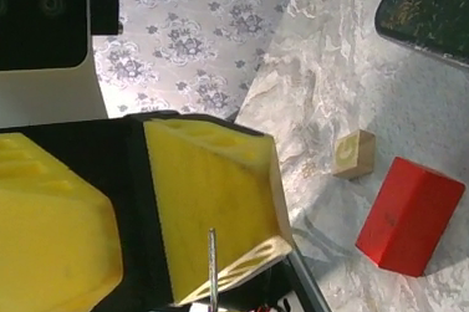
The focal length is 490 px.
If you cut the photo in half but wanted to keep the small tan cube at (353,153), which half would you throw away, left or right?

left

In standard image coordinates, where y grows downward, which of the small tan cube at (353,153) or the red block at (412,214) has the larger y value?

the red block

